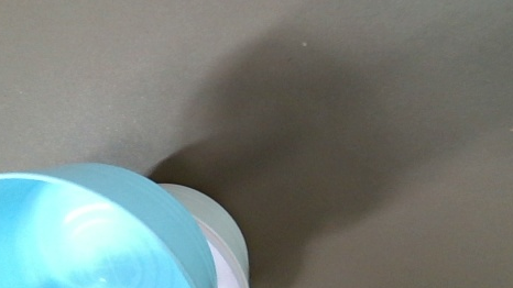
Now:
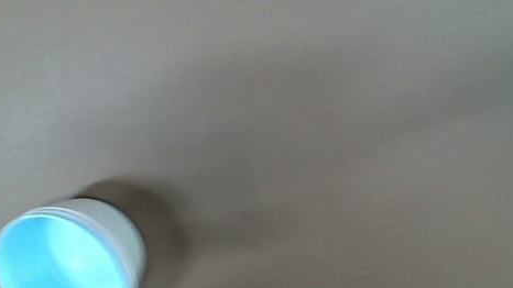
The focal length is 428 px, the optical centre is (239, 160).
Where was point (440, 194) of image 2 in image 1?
out of view
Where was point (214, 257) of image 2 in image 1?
[345, 234]
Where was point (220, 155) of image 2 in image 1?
[338, 80]
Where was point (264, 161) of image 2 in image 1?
[408, 74]
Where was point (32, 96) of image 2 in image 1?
[60, 56]
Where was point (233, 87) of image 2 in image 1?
out of view
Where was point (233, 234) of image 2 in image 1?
[371, 195]
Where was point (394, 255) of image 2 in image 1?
out of view
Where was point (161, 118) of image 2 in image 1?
[242, 44]
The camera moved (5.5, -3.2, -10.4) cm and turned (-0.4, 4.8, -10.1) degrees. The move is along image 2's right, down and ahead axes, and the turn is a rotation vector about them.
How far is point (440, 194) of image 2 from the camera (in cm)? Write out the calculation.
Match in image 1: out of view, so can't triangulate
Depth by eye ≈ 30.5 cm
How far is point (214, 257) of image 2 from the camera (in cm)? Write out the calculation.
Match in image 1: (345, 234)
Lens distortion: small
Corrected for the turn = (345, 234) rotated by (0.4, -4.8, 10.1) degrees = (294, 244)
Parallax in x = 294 - 214 = 80 px
Pixels from centre = 294 - 239 = 55 px
Depth = (focal length × move right - pixels from centre × move ahead) / parallax = (428 × 5.5 - 55 × (-10.4)) / 80 = (2354 - (-572)) / 80 = 2926 / 80 = 36.6 cm
